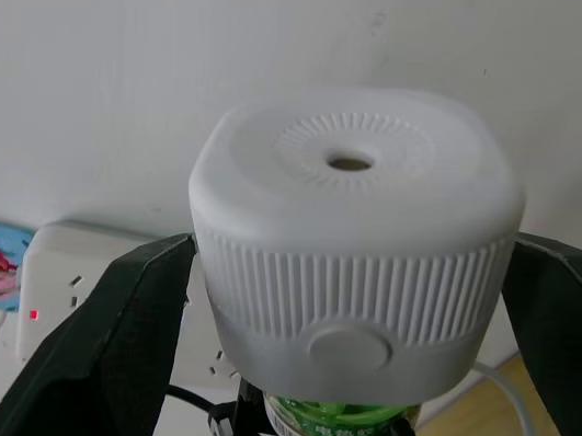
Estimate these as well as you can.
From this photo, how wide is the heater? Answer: approx. 5.3 centimetres
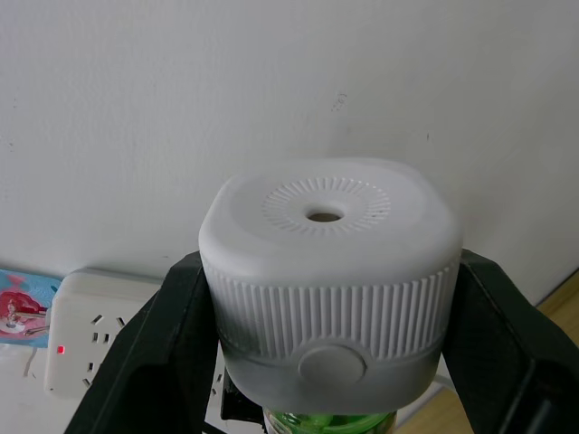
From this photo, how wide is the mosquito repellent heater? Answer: approx. 5.0 centimetres
